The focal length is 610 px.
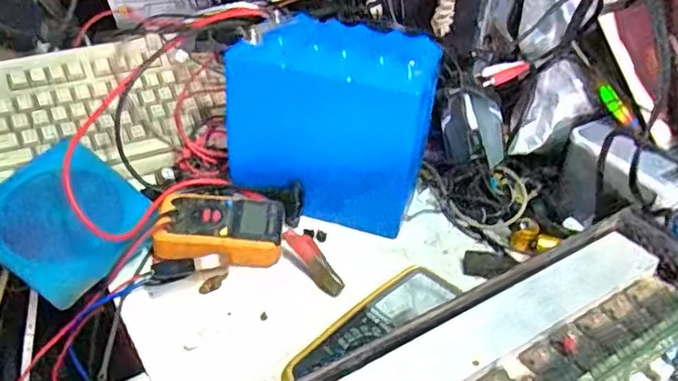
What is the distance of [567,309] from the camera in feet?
1.184

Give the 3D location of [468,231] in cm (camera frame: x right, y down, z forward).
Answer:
(13.0, 4.1, 61.9)

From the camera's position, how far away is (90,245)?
537mm

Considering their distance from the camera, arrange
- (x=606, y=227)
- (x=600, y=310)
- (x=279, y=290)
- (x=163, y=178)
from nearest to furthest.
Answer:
(x=600, y=310) < (x=606, y=227) < (x=279, y=290) < (x=163, y=178)

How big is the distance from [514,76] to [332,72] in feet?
0.693

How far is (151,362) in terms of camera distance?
46.5 cm

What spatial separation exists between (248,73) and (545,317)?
1.063 ft

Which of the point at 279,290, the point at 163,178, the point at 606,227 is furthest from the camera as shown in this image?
the point at 163,178

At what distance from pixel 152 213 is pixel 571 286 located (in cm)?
36.0

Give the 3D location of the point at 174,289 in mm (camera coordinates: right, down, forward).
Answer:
(-141, 85, 522)

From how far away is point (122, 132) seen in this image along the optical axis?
63.9 cm

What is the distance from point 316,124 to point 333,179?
5.9 centimetres

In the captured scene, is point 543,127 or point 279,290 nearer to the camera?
point 279,290

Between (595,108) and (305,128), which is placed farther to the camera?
(595,108)

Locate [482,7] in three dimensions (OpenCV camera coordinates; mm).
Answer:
(156, -200, 662)

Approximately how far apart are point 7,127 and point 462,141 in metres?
0.461

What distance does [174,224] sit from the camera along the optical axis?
1.778 ft

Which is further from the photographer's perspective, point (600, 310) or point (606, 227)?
point (606, 227)

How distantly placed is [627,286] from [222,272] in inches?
12.58

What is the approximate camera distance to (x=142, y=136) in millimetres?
650

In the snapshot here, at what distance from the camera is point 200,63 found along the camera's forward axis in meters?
0.676

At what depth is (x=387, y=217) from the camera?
593 millimetres

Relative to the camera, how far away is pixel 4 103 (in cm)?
60.4
